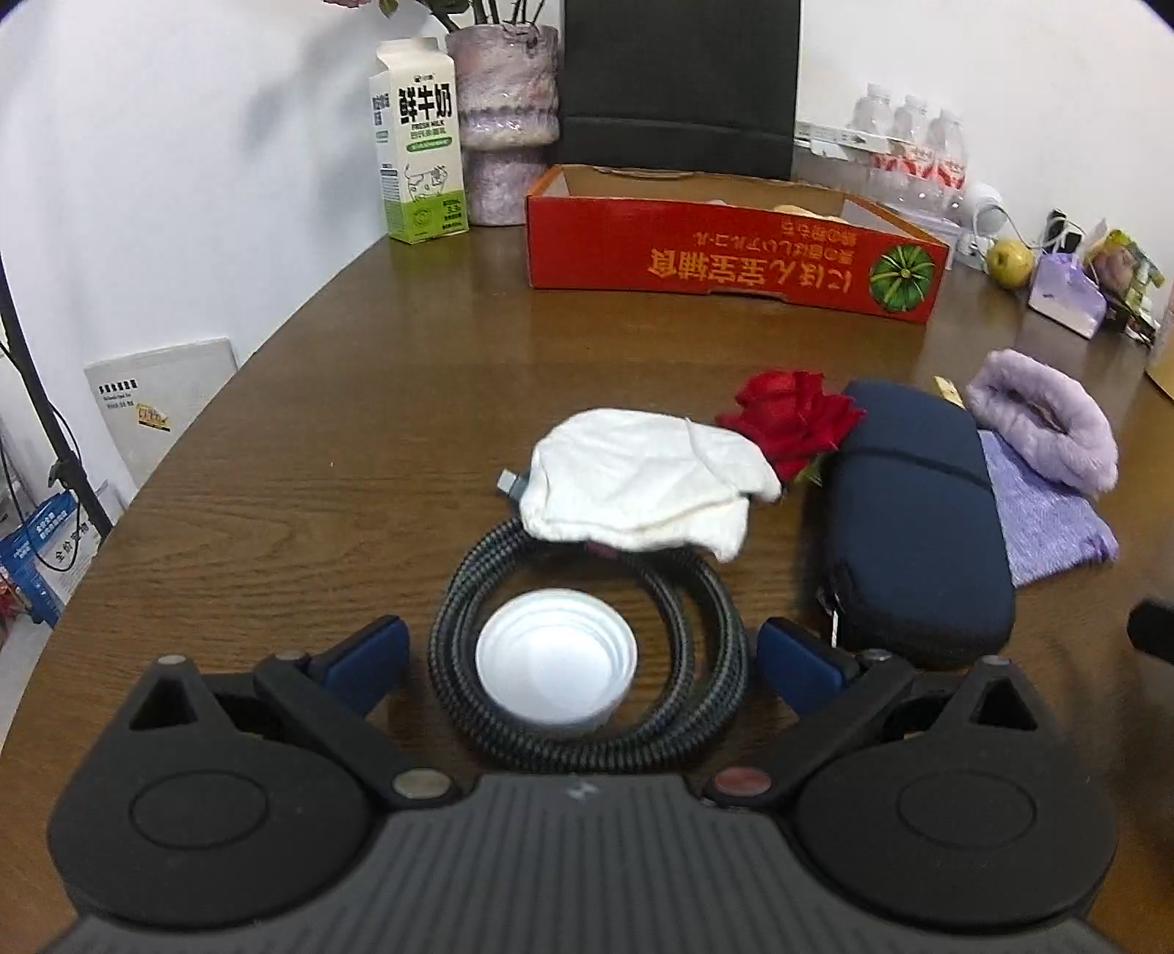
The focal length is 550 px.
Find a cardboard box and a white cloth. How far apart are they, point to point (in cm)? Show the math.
Cardboard box: pixel (633, 230), depth ≈ 34.8 cm
White cloth: pixel (637, 481), depth ≈ 15.3 cm
Difference across the image ≈ 17.8 cm
Depth difference = 34.8 − 15.3 = 19.5 cm
Straight-line distance = √(difference across the image² + depth difference²) = √(17.8² + 19.5²) = 26.4 cm
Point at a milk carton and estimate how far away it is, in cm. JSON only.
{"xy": [413, 94], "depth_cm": 42.1}
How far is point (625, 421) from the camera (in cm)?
18.1
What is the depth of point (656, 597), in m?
0.161
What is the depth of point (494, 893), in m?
0.042
